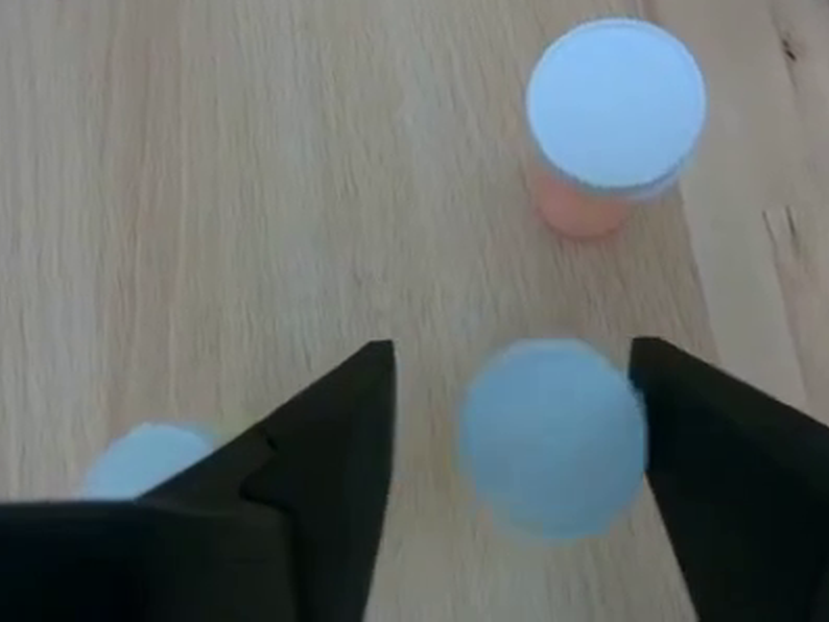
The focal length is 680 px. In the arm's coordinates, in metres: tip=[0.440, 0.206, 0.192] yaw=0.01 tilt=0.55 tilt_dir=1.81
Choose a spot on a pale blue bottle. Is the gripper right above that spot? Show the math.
Pale blue bottle: at (552, 435)
Spot straight below the gripper: (511, 371)
Offset right in the picture ≈ 0.006 m
Offset up in the picture ≈ -0.009 m
Picture right, in the arm's axes = (cos(yaw), sin(yaw)) = (cos(0.01), sin(0.01)) = (1.000, 0.010)
Picture up, in the arm's axes = (-sin(yaw), cos(yaw)) = (-0.010, 1.000)
Move = offset right × picture right + offset up × picture up = 0.006 × (1.000, 0.010) + (-0.009) × (-0.010, 1.000) = (0.006, -0.009) m
Target = tip + move = (0.440, 0.206) + (0.006, -0.009) = (0.446, 0.197) m
Length of the move = √(0.006² + (-0.009)²) = 0.011 m
Lined up (within 0.02 m)? 0.011 < 0.02, so yes
